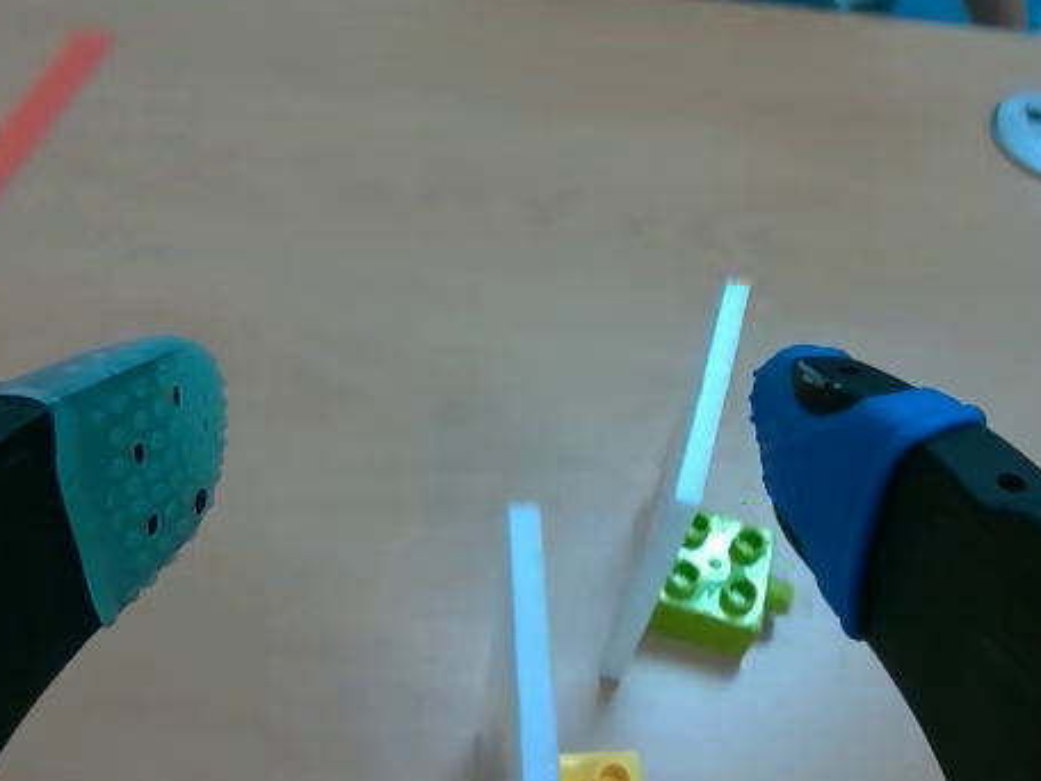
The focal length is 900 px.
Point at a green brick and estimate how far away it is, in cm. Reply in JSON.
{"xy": [717, 597], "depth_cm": 25.2}
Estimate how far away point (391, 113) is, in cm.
41.7
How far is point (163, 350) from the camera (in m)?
0.11
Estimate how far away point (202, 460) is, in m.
0.12
